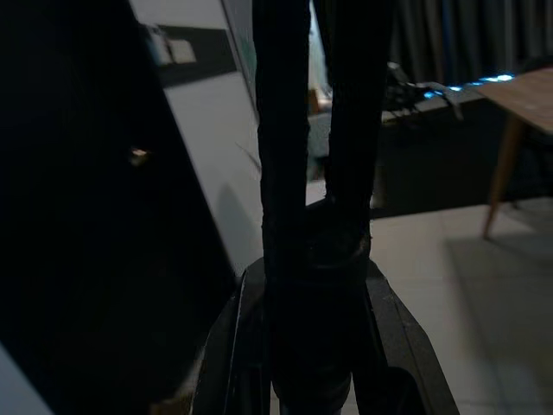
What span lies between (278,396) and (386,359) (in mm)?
36

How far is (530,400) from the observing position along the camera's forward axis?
3.013 ft

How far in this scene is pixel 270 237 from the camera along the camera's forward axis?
6.7cm

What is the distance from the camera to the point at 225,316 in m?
0.075

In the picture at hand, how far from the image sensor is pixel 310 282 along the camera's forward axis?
2.77 inches

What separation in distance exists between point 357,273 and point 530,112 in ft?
4.218

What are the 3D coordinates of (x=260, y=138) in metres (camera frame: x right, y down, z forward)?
(-0.003, -0.012, 0.064)

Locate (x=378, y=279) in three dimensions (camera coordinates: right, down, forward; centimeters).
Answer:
(2.4, 1.7, 8.1)

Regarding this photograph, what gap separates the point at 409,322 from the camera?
7.3cm

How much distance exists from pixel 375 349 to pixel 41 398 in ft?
3.051

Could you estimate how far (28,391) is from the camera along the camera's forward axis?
2.357ft

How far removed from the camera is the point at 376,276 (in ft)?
0.268

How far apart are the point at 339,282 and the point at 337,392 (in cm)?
3.5

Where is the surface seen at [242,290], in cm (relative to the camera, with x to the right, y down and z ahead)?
(-0.8, 1.9, 8.0)

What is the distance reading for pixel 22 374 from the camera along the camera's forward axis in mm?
716

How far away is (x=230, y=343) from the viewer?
69mm
